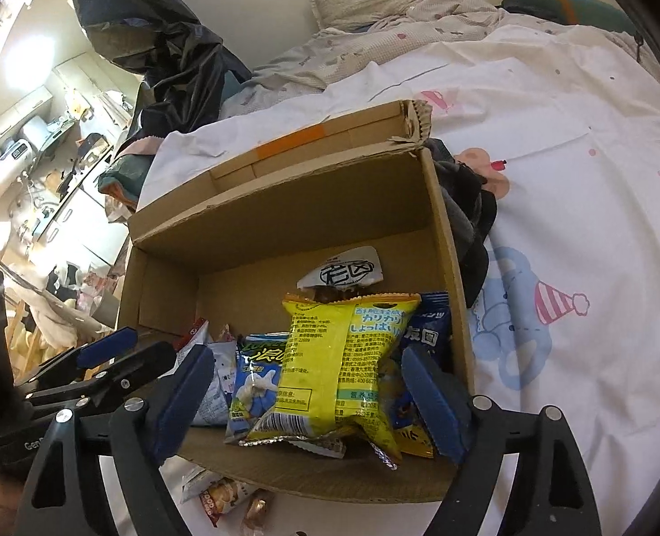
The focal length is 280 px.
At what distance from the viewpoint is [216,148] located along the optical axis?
53.7 cm

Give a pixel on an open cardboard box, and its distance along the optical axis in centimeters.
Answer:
(448, 263), 12.5 centimeters

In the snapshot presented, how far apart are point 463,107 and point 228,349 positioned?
426 millimetres

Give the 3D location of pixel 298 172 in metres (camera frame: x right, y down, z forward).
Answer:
(-0.019, -0.060, 0.166)

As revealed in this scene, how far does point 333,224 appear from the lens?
0.218 m

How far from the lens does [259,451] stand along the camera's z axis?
160 mm

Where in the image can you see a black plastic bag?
[171, 50]

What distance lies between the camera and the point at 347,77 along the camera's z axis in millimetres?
608

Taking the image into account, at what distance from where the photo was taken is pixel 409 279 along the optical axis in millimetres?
220

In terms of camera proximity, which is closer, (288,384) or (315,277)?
(288,384)

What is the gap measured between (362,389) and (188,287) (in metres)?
0.256

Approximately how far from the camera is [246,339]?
0.225 metres

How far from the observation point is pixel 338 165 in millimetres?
157

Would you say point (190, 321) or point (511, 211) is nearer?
point (511, 211)

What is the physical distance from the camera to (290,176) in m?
0.166

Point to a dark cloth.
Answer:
(467, 217)

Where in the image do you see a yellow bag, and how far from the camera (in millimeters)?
(331,361), 129 millimeters

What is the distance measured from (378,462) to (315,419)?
64 mm

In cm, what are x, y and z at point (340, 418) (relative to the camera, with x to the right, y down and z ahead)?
(0.6, 6.6, 11.0)

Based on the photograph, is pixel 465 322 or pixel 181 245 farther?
pixel 181 245

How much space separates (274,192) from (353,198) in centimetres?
5.4
